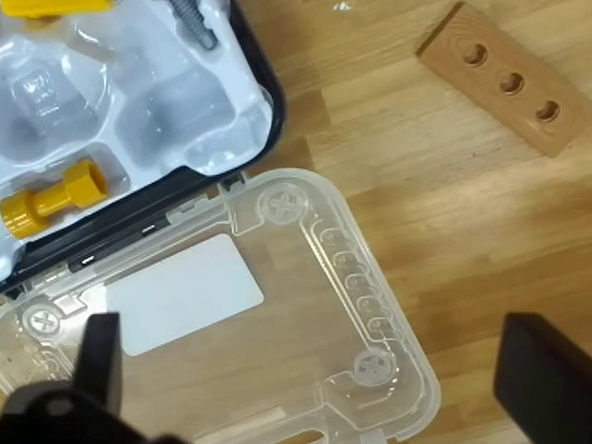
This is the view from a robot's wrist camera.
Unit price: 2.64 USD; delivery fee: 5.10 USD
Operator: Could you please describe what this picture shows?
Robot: An open plastic case with a clear lid and a moulded tray holding yellow and grey plastic pieces lies on a wooden surface beside a wooden block with three round holes, with dark gripper fingers at the edges.
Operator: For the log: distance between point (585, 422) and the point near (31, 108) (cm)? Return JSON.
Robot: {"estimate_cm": 38.0}
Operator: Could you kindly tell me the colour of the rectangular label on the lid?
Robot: It is white.
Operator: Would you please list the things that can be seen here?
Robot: An open case with a clear lid, yellow and grey plastic pieces, a wooden block with three holes, and dark gripper fingers.
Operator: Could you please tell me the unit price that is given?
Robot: 2.64 USD
